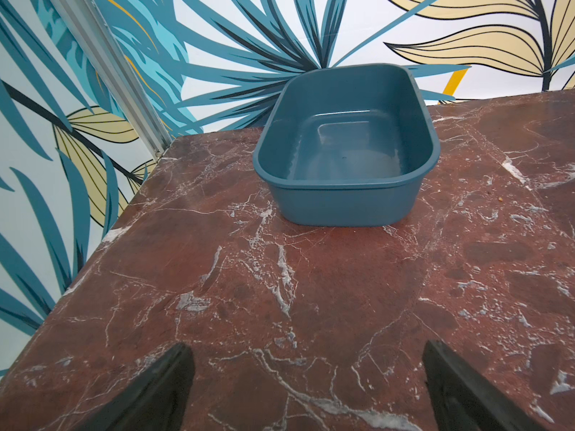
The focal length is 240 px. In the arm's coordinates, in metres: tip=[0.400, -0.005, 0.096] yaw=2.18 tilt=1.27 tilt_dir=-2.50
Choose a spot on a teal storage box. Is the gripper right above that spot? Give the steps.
Teal storage box: at (347, 151)
Spot straight below the gripper: (321, 399)
Offset right in the image: about 0.047 m
Offset up in the image: about 0.258 m
Image right, in the arm's axes = (cos(yaw), sin(yaw)) = (cos(2.18), sin(2.18)) = (-0.572, 0.820)
Image up, in the arm's axes = (-sin(yaw), cos(yaw)) = (-0.820, -0.572)
Move = offset right * image right + offset up * image up = 0.047 * (-0.572, 0.820) + 0.258 * (-0.820, -0.572) = (-0.238, -0.109) m
Goal = tip + move = (0.400, -0.005) + (-0.238, -0.109) = (0.162, -0.114) m
Length of the move = sqrt((-0.238)^2 + (-0.109)^2) = 0.262 m
Lined up (within 0.02 m)? 0.262 >= 0.02, so no
